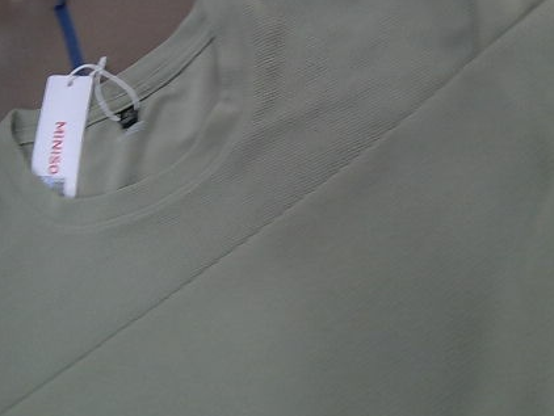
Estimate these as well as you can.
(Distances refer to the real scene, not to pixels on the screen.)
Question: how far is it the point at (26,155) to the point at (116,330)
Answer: Roughly 0.143 m in a straight line.

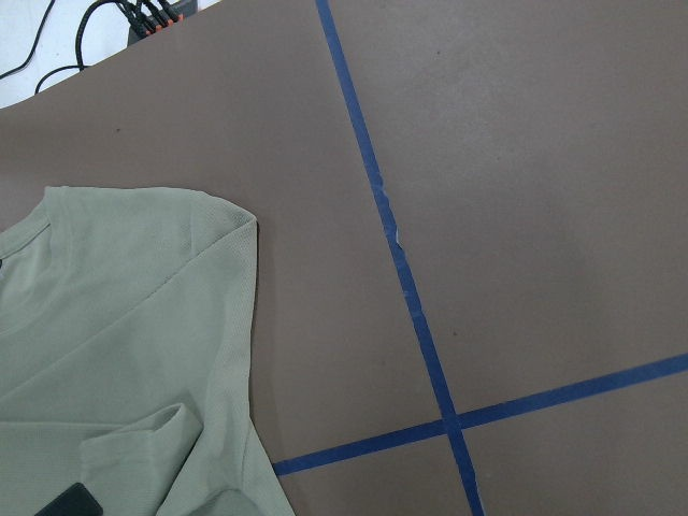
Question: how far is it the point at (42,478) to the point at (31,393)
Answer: Roughly 0.072 m in a straight line.

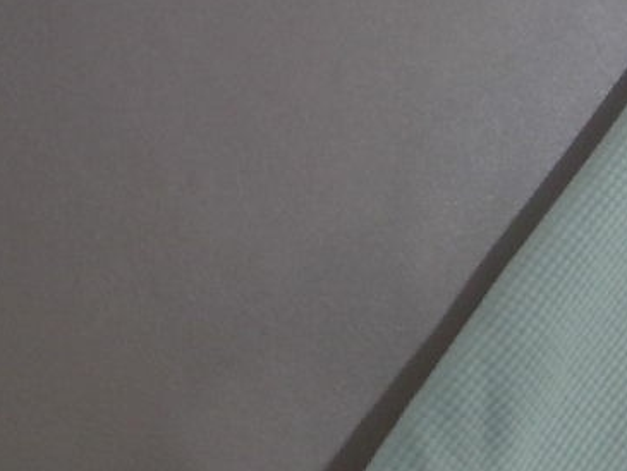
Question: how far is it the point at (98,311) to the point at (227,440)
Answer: Roughly 0.037 m in a straight line.

